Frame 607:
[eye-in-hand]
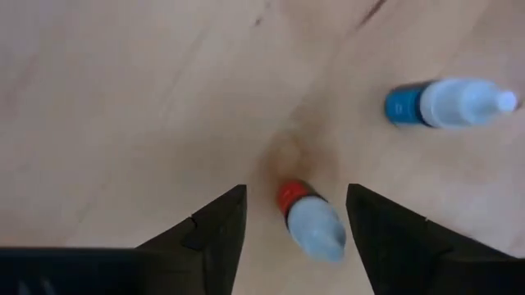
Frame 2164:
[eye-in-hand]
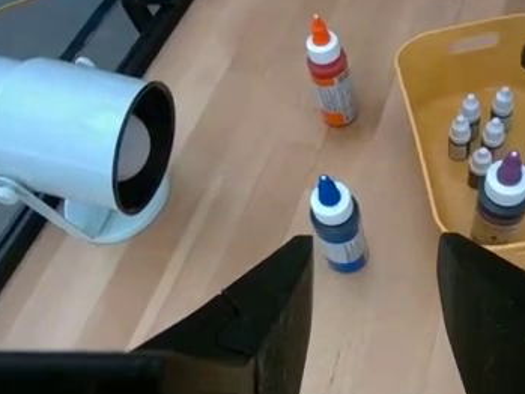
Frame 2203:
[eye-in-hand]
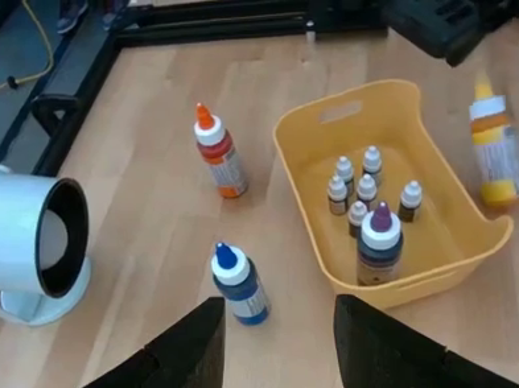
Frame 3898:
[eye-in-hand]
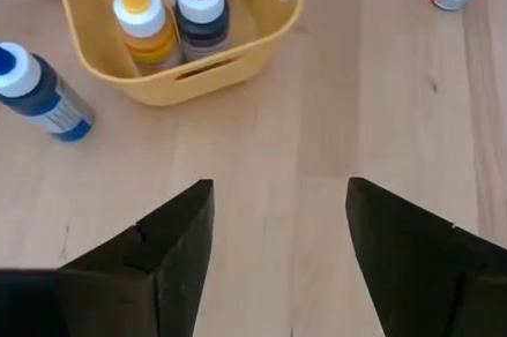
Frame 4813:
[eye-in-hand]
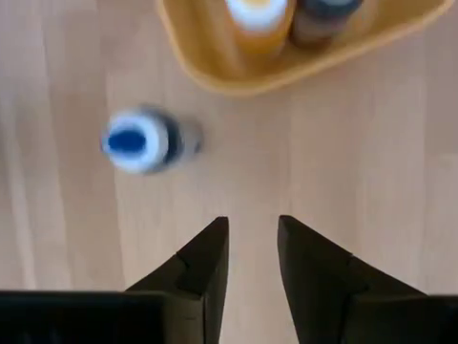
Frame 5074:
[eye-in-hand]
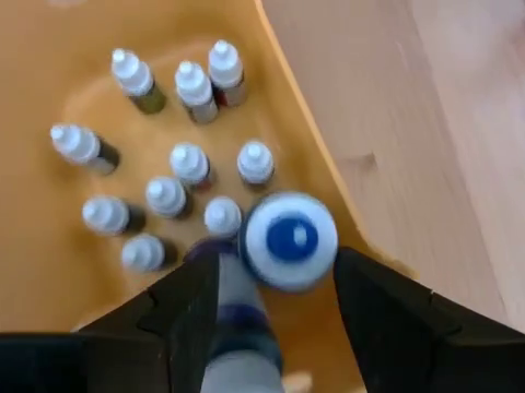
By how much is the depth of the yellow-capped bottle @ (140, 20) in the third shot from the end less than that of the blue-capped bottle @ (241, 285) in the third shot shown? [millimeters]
120 mm.

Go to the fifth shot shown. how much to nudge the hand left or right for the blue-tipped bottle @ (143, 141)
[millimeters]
49 mm left.

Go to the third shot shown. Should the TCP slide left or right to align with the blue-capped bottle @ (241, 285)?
Left.

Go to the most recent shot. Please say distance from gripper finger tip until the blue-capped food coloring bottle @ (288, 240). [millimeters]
11 mm.

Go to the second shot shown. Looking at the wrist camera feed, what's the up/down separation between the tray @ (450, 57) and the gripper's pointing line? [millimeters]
7 mm up.

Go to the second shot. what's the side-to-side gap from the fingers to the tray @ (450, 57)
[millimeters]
90 mm right.

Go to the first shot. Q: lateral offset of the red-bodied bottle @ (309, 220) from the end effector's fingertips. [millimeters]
5 mm right.

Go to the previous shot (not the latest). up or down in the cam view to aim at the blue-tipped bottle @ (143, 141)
Up.

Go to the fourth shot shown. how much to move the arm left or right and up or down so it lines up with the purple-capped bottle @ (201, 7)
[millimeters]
37 mm left; 50 mm up.

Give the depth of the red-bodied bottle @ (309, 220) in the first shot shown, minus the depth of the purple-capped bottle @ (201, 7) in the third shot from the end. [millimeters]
-123 mm.

